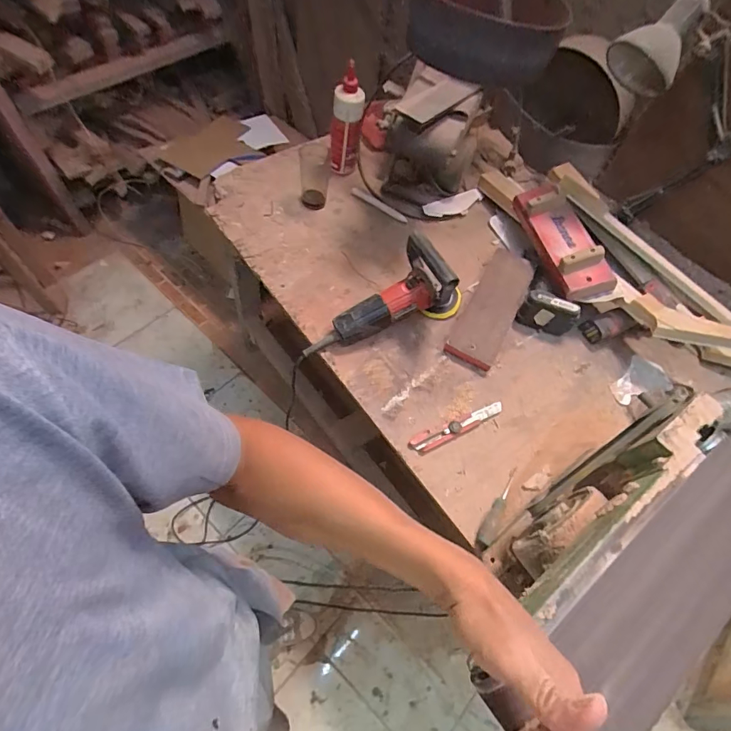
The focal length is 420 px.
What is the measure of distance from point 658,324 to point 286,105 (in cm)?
169.4

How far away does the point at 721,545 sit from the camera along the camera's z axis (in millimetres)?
435

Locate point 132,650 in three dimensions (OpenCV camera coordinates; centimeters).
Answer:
(-12.1, 14.8, 22.0)

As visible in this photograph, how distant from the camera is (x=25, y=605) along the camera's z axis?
0.561 ft

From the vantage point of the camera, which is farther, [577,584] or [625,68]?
[625,68]

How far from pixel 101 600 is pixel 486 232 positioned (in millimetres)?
975

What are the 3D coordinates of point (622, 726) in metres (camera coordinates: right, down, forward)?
(0.213, 0.299, 0.351)

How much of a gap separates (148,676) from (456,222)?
0.98 metres

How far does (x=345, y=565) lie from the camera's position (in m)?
1.26

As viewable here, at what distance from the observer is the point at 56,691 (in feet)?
0.58

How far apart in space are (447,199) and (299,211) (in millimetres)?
358

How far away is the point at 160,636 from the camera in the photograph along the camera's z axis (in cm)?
24.8

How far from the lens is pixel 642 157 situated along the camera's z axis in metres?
0.92

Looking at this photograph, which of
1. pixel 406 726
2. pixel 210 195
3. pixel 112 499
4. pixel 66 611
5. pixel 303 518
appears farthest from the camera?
pixel 210 195

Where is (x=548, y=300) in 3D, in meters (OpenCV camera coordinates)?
(0.350, -0.124, 0.809)

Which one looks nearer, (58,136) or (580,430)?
(580,430)

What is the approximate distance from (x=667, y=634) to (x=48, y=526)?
0.50 metres

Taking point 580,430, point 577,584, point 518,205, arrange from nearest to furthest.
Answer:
point 577,584 < point 580,430 < point 518,205

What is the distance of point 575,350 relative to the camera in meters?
0.86

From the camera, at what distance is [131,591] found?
0.819 feet

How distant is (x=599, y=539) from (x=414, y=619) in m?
0.97

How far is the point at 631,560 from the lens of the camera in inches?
16.70

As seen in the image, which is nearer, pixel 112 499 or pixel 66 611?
pixel 66 611
